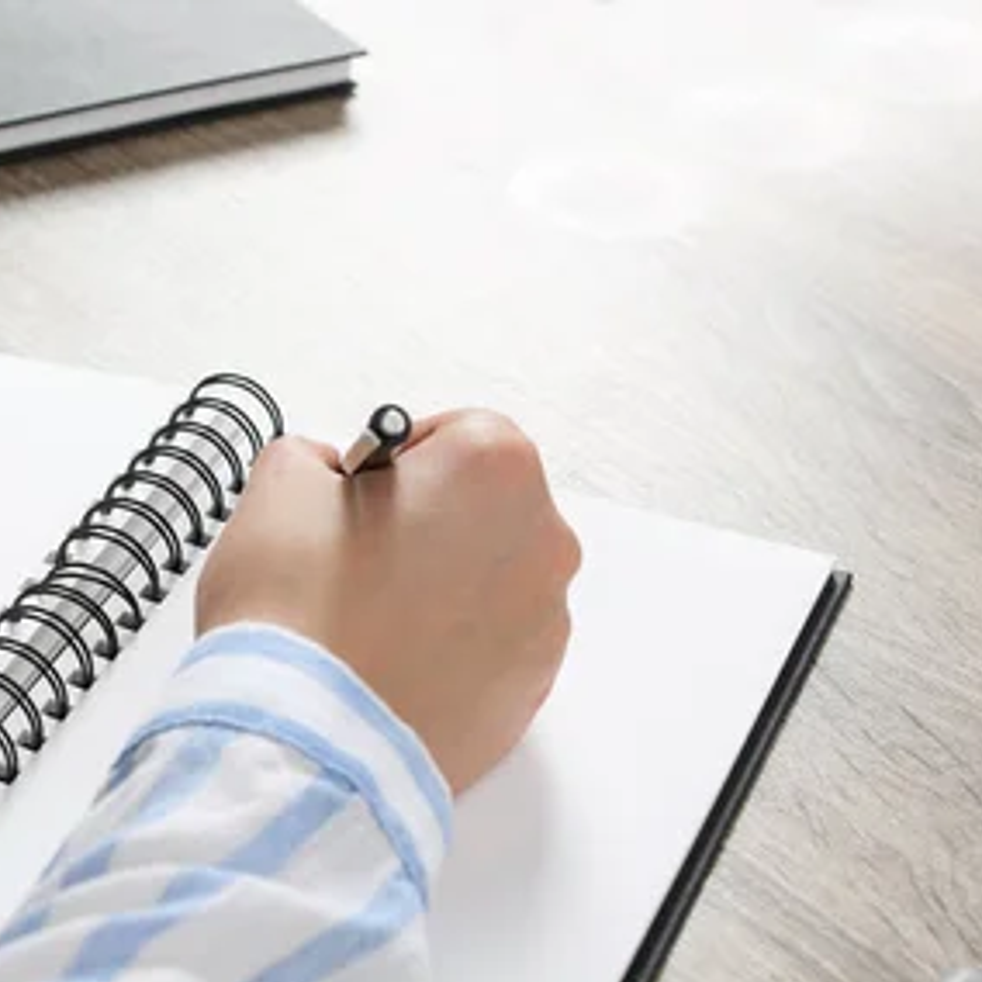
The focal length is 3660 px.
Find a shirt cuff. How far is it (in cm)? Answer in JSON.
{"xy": [316, 731], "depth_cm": 79.2}
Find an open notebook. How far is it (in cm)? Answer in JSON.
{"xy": [57, 682], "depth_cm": 87.4}
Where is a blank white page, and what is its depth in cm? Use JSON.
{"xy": [513, 828], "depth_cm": 83.1}
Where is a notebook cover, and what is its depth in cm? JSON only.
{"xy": [700, 869], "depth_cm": 82.7}
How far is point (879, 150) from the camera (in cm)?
110.4
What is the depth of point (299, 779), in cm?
78.0
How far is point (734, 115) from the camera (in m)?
1.130
